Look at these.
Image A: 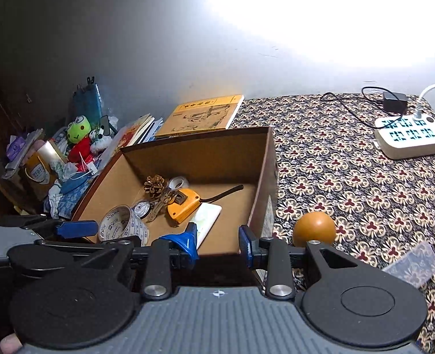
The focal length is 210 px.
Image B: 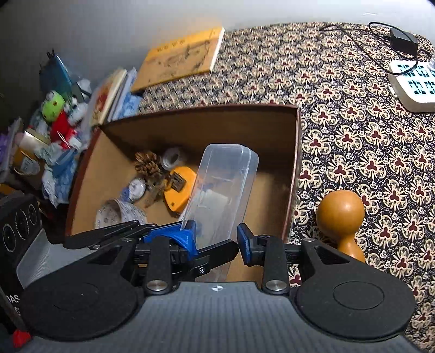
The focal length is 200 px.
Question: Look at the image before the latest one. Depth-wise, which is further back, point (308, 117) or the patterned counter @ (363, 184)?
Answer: My answer is point (308, 117).

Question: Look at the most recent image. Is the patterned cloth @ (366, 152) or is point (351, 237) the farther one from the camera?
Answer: Farther: the patterned cloth @ (366, 152)

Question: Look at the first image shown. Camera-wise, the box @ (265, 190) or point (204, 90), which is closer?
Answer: The box @ (265, 190) is closer to the camera.

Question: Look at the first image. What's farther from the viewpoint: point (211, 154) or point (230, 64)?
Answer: Point (230, 64) is farther.

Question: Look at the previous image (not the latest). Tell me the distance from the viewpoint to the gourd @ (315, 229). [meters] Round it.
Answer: Roughly 0.22 m from the viewpoint.

